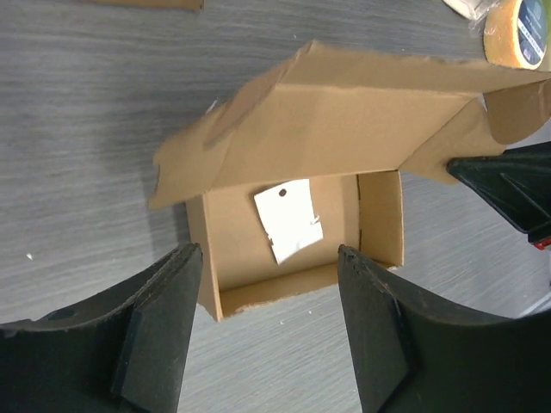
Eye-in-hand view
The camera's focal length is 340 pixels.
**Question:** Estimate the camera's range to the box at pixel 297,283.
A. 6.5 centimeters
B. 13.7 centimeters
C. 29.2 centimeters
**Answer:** C

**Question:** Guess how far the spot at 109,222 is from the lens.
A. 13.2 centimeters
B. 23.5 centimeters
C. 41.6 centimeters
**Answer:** B

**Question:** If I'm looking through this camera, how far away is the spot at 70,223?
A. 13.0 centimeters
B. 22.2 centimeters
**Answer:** B

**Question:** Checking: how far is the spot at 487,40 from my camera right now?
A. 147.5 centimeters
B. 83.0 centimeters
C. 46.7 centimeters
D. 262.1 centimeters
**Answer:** C

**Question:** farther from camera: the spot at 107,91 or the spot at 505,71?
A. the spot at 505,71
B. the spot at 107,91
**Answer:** B

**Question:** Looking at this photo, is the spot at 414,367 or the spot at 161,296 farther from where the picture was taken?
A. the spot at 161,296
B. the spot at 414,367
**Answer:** A

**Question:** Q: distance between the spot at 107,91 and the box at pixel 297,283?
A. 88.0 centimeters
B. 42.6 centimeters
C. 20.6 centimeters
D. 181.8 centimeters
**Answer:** C

